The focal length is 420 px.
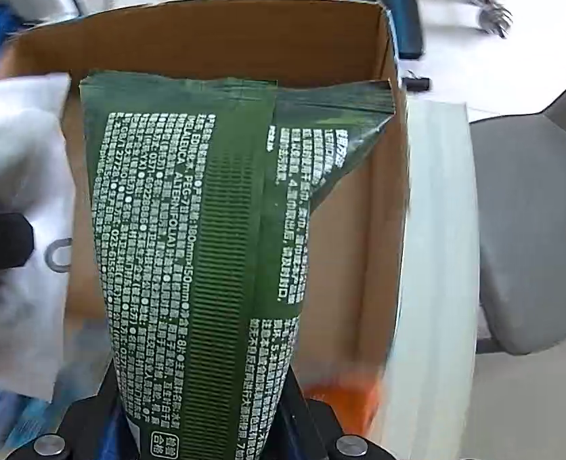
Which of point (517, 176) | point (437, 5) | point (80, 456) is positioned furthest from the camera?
point (437, 5)

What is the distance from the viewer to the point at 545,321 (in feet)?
1.536

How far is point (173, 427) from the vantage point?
3.15 inches

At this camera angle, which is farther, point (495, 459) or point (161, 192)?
point (495, 459)

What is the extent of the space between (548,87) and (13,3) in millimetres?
1394

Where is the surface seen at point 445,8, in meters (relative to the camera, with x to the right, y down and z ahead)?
(0.512, -0.654, 1.064)

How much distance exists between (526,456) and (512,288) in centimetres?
52.5

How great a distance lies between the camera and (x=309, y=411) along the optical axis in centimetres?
9.0

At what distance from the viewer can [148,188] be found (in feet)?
0.240

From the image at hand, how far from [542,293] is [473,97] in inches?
26.40

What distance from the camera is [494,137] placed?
0.532 meters

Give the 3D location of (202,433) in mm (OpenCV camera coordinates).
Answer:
(-16, 43, 81)

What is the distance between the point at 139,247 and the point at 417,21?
1.107 metres

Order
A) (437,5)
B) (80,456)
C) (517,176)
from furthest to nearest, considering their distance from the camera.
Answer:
(437,5) > (517,176) > (80,456)

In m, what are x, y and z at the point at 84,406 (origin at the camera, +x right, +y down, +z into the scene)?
(-0.044, 0.040, 0.081)

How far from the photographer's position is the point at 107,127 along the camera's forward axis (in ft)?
0.245

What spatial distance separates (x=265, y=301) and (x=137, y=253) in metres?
0.025

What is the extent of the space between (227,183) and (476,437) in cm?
89.4

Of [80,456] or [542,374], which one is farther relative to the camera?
[542,374]

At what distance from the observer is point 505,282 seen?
487 millimetres

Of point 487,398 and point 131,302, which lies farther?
point 487,398

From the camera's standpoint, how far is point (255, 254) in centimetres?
7.4

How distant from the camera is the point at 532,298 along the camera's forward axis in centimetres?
47.7
